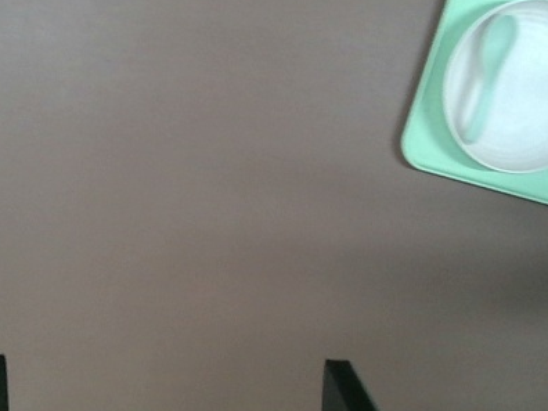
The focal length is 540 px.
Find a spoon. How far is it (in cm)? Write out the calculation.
Position in the image: (497, 39)
Edge pixels: (463, 139), (507, 14)
Apparent span = √((507 − 463)² + (139 − 14)²) = 133 px
Real span ≈ 14.9 cm
Distance from the camera = focal length × real span ÷ apparent span = 540 × 14.9 ÷ 133 = 60.5 cm
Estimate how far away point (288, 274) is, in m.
0.640
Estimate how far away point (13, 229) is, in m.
0.618
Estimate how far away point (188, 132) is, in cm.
61.1
